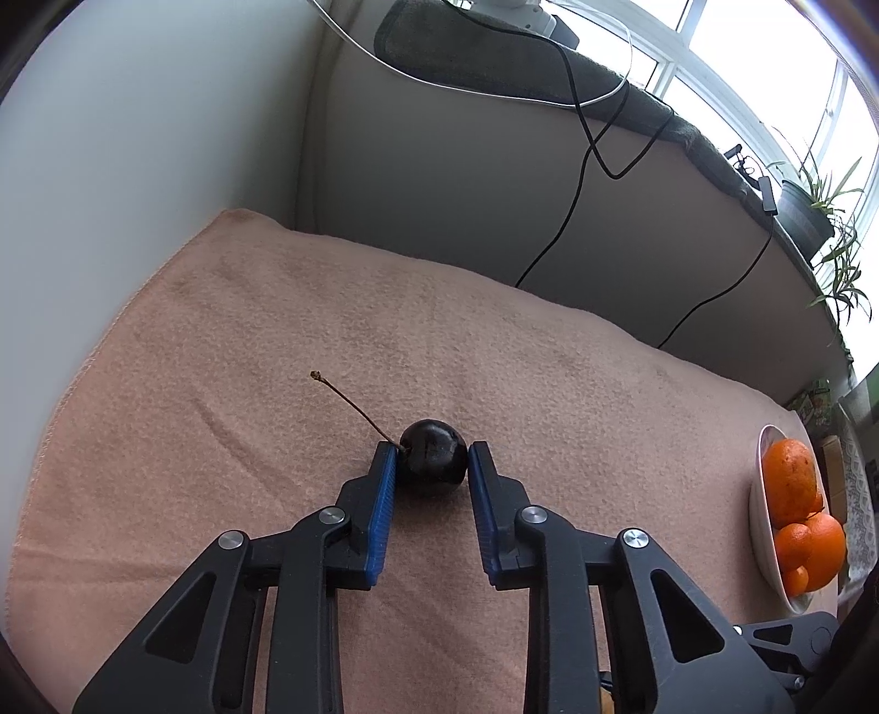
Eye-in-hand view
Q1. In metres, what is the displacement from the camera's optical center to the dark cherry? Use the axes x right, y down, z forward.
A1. (0.000, 0.032, 0.111)

